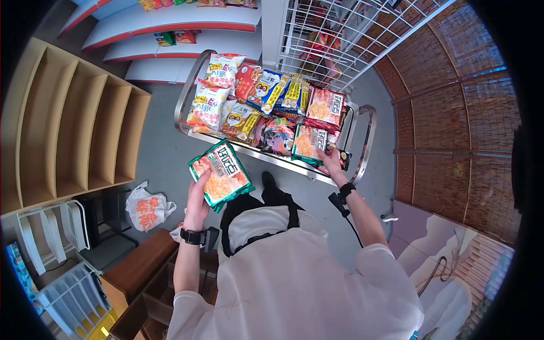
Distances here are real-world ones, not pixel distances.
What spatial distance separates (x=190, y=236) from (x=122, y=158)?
1.39m

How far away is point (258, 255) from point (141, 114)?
162.8 cm

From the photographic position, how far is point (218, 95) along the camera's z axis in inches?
21.46

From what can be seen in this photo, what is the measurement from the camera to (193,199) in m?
0.39

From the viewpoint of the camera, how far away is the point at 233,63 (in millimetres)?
538

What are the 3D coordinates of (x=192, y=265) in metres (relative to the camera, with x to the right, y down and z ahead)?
(-0.174, 0.242, 0.368)

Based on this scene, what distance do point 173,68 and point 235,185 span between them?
1.35m

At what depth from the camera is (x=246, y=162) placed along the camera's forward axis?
1.41 metres

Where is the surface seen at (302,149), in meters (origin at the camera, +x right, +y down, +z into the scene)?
(0.155, -0.077, 0.628)

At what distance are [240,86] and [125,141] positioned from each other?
127.8cm

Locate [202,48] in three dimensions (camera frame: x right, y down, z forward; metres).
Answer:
(-0.350, -0.728, 0.813)

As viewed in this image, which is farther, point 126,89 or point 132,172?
point 132,172

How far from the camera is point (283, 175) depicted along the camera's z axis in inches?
55.34

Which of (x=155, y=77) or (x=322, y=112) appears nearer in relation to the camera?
(x=322, y=112)

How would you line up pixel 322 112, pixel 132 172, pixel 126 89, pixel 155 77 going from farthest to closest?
1. pixel 132 172
2. pixel 155 77
3. pixel 126 89
4. pixel 322 112

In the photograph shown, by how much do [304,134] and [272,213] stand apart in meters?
0.33

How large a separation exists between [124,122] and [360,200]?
1674 millimetres

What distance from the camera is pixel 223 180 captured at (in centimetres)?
41.9

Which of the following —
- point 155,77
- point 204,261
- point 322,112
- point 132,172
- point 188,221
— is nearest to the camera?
point 188,221

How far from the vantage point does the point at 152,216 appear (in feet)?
4.56

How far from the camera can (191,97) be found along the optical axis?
23.11 inches

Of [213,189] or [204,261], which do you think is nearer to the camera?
[213,189]

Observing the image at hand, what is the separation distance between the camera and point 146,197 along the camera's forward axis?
1523mm
